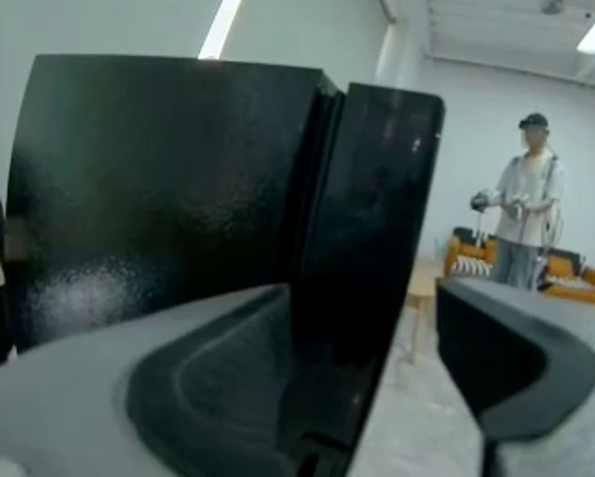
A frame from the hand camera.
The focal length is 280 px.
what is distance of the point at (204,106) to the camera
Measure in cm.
Roughly 11.0 centimeters.

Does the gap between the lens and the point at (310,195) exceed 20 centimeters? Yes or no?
no

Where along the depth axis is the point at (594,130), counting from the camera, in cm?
The camera is 200.4 centimeters from the point at (594,130).

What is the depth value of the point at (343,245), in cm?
I'd estimate 10.0 centimeters.

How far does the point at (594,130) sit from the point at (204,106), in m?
approx 4.095 meters

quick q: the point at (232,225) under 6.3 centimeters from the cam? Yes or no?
no

